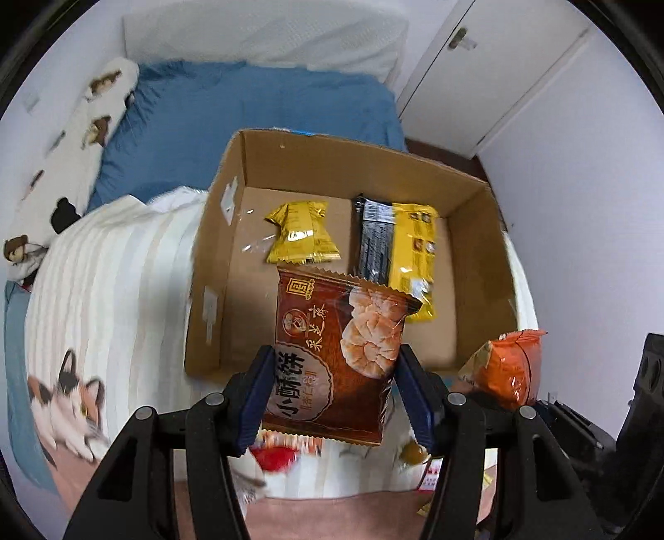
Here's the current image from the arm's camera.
Input: How far is the small yellow pack seen at (300,236) from the brown biscuit pack seen at (336,353) in centimeters?
Output: 20.5
Input: Does the brown biscuit pack seen at (336,353) have a width larger than 2 cm?
Output: yes
Input: How far off is the cardboard box from whoever took this picture in centimeters?
Output: 24.9
Input: I'd like the distance from the camera to the bed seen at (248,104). Report lengths in centimeters.
Output: 81.4
